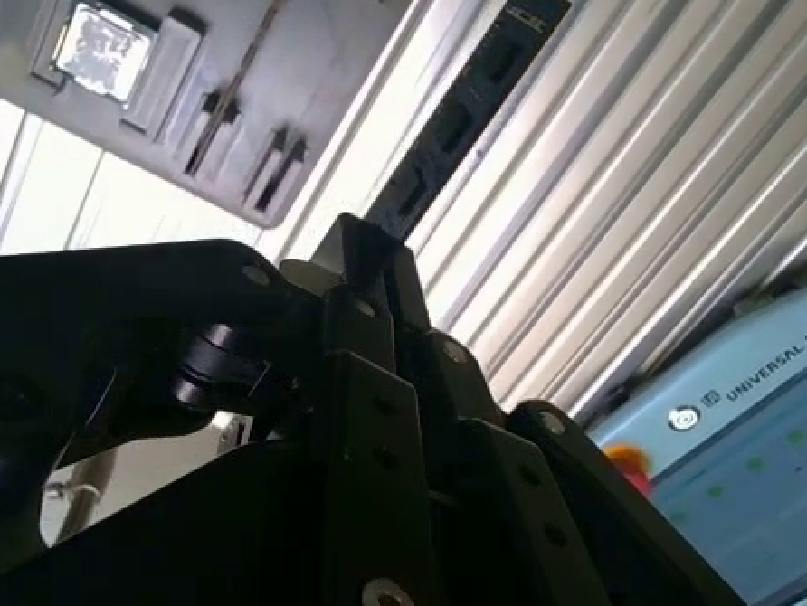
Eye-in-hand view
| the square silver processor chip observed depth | 307 mm. |
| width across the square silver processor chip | 36 mm. |
